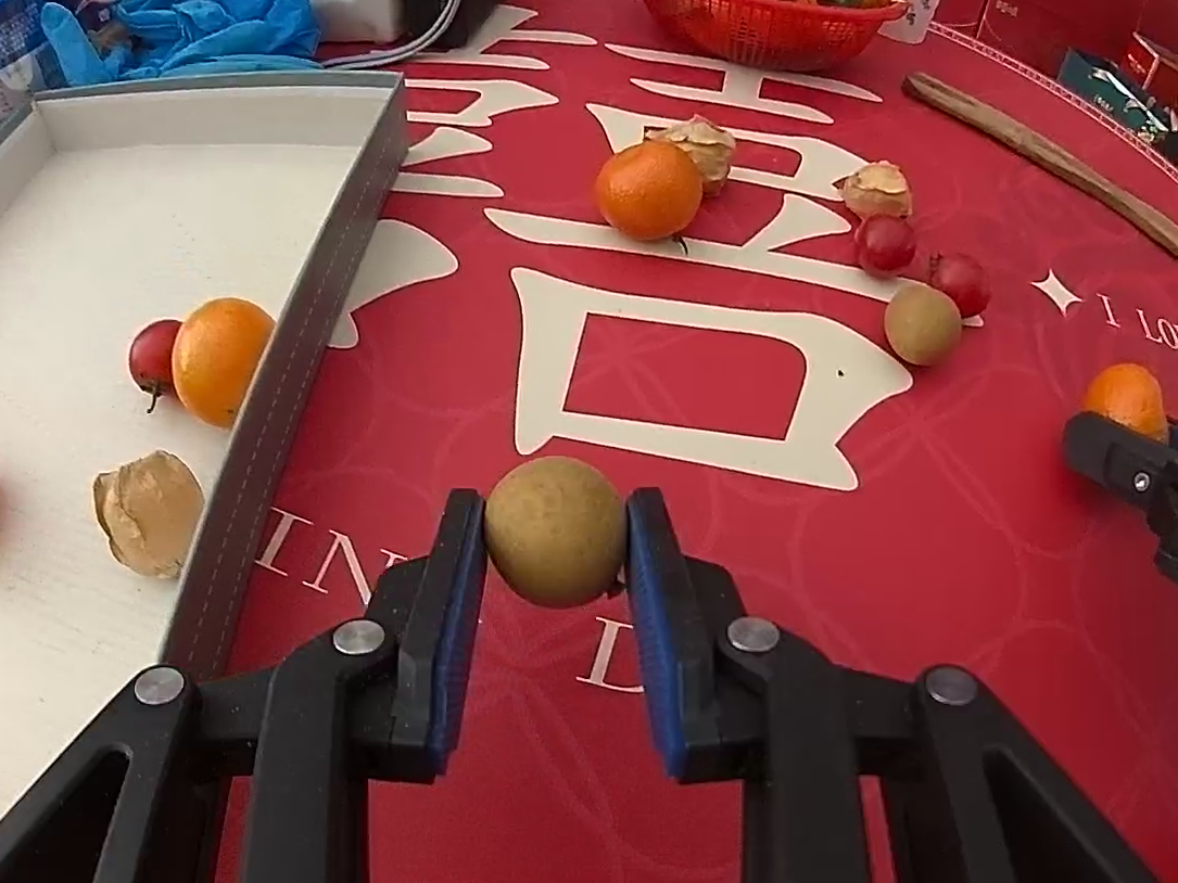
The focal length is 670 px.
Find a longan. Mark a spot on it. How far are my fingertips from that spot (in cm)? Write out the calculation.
Where the fingertips would meet: at (550, 518), depth ≈ 13.1 cm
Longan: at (555, 545), depth ≈ 10.4 cm
Ahead = object depth − fingertip depth = 10.4 − 13.1 = -2.7 cm
Right of the fingertips ≈ 0.1 cm
Down from the fingertips ≈ -0.3 cm
Total distance = √(ahead² + right² + down²) = √((-2.7)² + 0.1² + (-0.3)²) = 2.7 cm
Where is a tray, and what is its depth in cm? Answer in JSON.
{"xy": [308, 298], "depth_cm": 17.7}
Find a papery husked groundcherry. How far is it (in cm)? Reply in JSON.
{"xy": [148, 512], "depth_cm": 13.3}
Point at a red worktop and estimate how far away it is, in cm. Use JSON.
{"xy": [876, 589], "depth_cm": 15.0}
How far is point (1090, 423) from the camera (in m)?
0.151
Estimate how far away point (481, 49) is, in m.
0.332
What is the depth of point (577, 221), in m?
0.237
